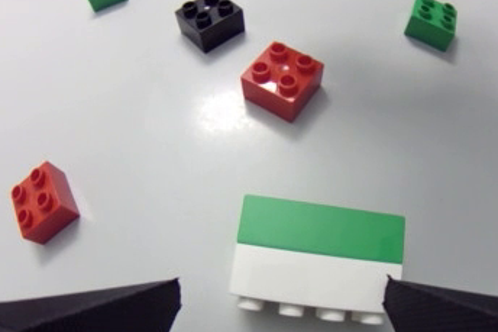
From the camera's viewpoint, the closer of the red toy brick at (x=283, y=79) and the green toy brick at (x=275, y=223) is the green toy brick.
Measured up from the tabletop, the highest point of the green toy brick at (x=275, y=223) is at 0.03 m.
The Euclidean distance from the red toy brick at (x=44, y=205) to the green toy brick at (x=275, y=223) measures 0.12 m.
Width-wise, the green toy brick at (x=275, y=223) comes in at 0.02 m.
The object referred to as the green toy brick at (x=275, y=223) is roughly 0.06 m long.
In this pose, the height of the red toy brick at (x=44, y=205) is 0.02 m.
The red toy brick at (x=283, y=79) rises 0.02 m from the tabletop.
